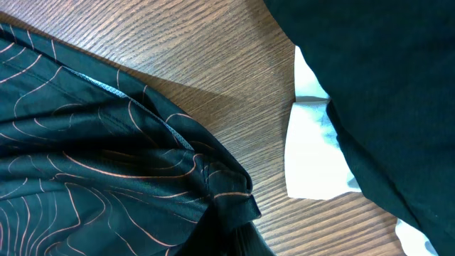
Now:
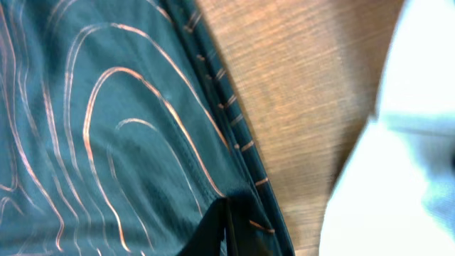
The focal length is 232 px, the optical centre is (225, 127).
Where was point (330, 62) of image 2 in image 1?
[269, 74]
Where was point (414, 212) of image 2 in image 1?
[318, 138]
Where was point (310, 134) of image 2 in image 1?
[266, 110]
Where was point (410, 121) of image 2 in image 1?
[306, 96]
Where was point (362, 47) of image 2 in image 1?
[281, 66]
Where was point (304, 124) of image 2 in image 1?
[262, 105]
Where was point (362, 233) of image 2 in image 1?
[300, 156]
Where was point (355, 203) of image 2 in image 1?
[293, 140]
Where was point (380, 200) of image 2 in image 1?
[303, 135]
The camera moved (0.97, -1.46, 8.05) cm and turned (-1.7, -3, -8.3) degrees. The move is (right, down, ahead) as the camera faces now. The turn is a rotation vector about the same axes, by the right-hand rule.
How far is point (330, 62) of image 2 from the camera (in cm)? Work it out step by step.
Same point in image 1: (269, 74)
Lens distortion: small
Corrected for the turn = (269, 74) rotated by (1.7, 3, 8.3) degrees = (290, 74)
Disparity in x = 290 − 330 = -40 px
Pixels from centre = 290 − 225 = 65 px
Depth = (focal length × move right − pixels from centre × move ahead) ÷ disparity = (232 × 0.97 − 65 × 8.05) ÷ (-40) = (225.04 − 523.25) ÷ (-40) = -298.21 ÷ (-40) = 7.5 cm
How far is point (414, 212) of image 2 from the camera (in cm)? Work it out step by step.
Same point in image 1: (318, 138)
Lens distortion: small
Corrected for the turn = (318, 138) rotated by (1.7, 3, 8.3) degrees = (330, 146)
Disparity in x = 330 − 414 = -84 px
Pixels from centre = 330 − 225 = 105 px
Depth = (focal length × move right − pixels from centre × move ahead) ÷ disparity = (232 × 0.97 − 105 × 8.05) ÷ (-84) = (225.04 − 845.25) ÷ (-84) = -620.21 ÷ (-84) = 7.4 cm
